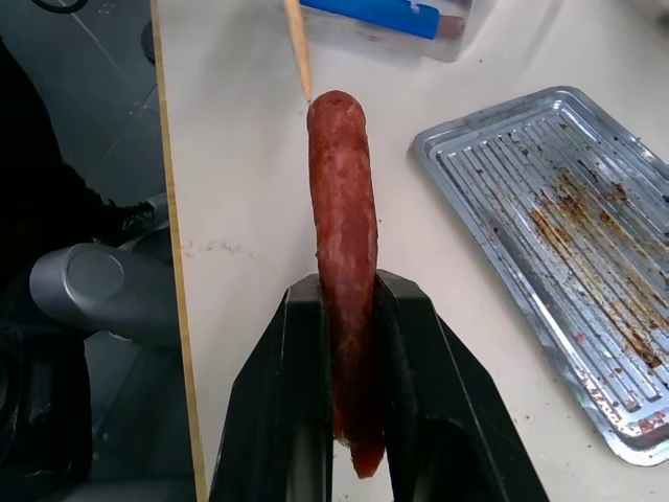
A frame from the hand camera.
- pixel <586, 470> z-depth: 0.199m
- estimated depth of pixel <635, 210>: 0.258m
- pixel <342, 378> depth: 0.079m
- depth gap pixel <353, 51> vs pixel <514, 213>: 0.084m
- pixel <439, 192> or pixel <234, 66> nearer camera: pixel <439, 192>
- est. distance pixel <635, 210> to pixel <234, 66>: 0.306m
